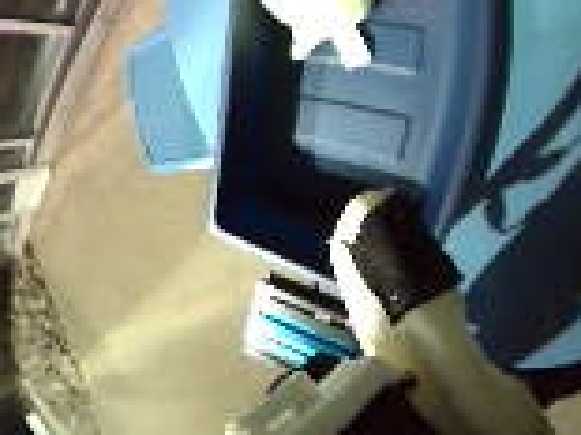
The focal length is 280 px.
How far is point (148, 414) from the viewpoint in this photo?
2623 mm

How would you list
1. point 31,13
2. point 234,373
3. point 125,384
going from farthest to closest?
1. point 125,384
2. point 234,373
3. point 31,13

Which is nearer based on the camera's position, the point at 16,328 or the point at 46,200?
the point at 46,200

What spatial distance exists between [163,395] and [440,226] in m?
2.949

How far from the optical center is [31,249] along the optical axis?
9.526ft

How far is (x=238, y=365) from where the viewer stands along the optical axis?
171.7cm

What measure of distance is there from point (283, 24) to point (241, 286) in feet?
4.497

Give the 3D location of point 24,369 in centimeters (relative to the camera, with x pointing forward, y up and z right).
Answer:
(396.5, -361.8, -535.3)

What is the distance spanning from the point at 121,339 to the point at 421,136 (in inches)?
115.77

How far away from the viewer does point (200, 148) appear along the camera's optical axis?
77.4 centimetres

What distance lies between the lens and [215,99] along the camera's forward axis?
39.3cm

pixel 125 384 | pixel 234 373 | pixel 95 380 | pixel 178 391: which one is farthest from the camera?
pixel 95 380

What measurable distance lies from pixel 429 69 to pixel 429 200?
0.135 m

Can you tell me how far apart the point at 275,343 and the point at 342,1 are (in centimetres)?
54.0

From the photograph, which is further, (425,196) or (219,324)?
(219,324)

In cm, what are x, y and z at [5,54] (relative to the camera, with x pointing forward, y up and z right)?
(92.9, 97.5, -159.6)

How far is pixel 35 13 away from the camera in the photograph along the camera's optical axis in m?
0.891

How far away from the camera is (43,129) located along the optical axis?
157.4 centimetres

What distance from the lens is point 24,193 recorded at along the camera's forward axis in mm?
2031

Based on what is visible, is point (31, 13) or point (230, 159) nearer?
point (230, 159)

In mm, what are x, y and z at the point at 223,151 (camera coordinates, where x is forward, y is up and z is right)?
(300, 72, -71)

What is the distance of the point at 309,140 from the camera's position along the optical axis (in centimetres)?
35.3

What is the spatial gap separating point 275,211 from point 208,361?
6.039ft
